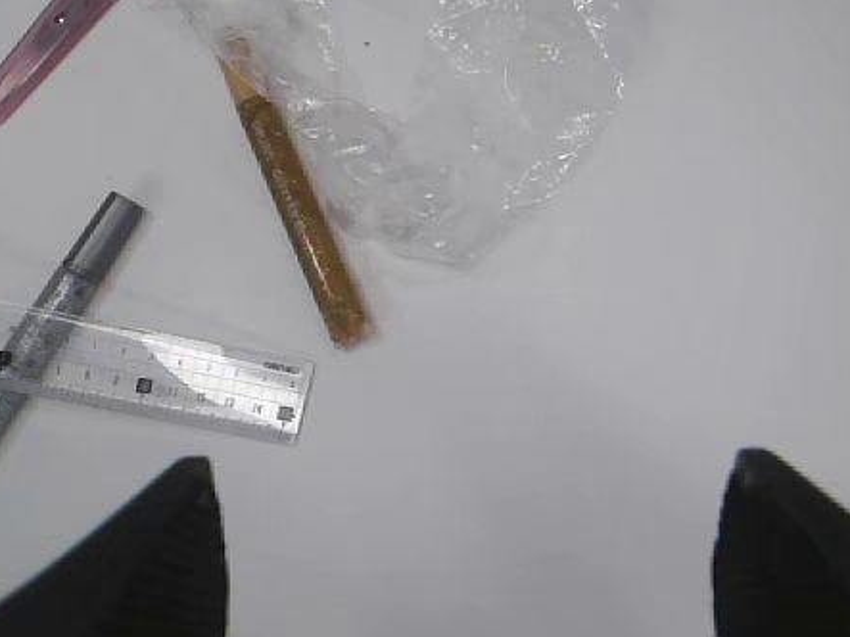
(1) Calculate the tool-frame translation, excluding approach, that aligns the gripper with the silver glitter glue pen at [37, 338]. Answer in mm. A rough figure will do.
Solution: To line the gripper up with the silver glitter glue pen at [37, 338] in its own frame, it should move 147 mm to the left and 83 mm down.
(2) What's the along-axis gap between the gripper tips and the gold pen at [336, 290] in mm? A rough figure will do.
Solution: Close to 198 mm.
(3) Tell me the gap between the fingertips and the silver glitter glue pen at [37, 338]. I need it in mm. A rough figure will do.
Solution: approx 262 mm
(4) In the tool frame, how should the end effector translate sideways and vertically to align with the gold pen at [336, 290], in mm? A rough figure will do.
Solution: The in-plane displacement from the gripper axis to the gold pen at [336, 290] amounts to 41 mm to the left and 64 mm down.
